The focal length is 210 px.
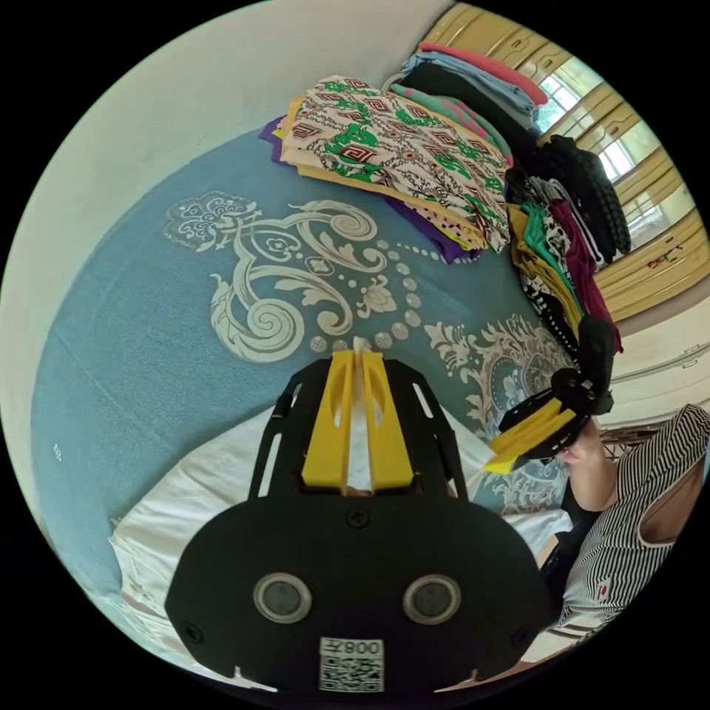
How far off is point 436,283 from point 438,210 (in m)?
0.126

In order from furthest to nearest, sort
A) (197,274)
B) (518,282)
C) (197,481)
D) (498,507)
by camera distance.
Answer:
(518,282)
(498,507)
(197,274)
(197,481)

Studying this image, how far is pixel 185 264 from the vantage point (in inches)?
8.25

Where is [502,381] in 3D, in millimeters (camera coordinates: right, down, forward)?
(262, 36, 321)

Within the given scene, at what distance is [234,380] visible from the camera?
208mm

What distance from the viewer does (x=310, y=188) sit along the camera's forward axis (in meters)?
0.295

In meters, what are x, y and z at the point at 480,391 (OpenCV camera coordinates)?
(0.198, 0.047, 0.298)

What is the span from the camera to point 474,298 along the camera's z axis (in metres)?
0.343

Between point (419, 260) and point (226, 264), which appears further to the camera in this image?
point (419, 260)

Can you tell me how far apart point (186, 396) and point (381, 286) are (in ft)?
0.954

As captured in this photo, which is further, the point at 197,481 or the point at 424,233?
the point at 424,233

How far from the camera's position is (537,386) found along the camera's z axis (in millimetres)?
357

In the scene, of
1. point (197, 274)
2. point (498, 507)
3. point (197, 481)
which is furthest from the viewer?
point (498, 507)

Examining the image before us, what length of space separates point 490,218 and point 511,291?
8.96 inches

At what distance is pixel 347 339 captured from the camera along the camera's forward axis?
10.12 inches

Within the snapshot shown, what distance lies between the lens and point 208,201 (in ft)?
0.770

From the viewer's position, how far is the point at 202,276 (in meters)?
0.215

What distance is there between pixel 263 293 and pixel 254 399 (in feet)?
0.423

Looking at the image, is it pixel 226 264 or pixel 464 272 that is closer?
pixel 226 264

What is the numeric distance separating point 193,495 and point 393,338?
31.6 centimetres

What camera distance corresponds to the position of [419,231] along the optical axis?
13.51 inches

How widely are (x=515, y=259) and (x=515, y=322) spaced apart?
18.9 centimetres

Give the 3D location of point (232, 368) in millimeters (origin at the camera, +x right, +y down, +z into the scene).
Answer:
(-140, 7, 210)
